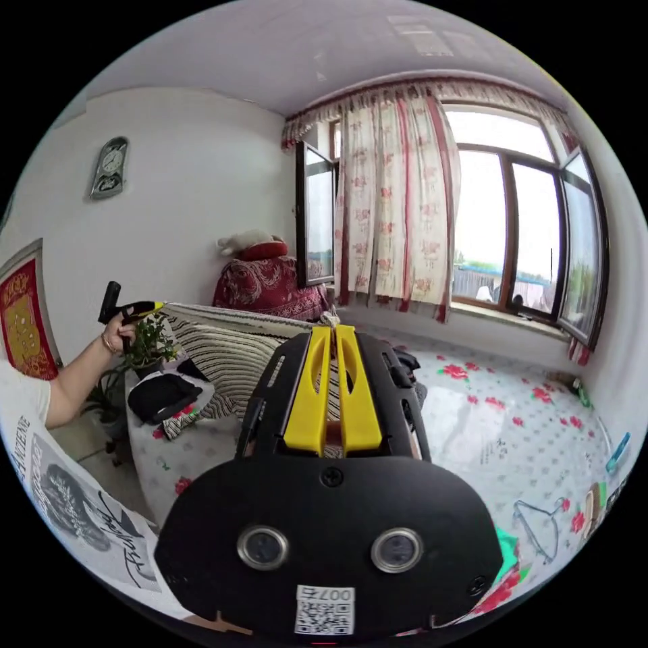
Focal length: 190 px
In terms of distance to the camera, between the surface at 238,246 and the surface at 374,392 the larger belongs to the surface at 238,246.
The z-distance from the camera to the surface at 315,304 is 1.70 m.
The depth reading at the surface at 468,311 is 1.35 m.
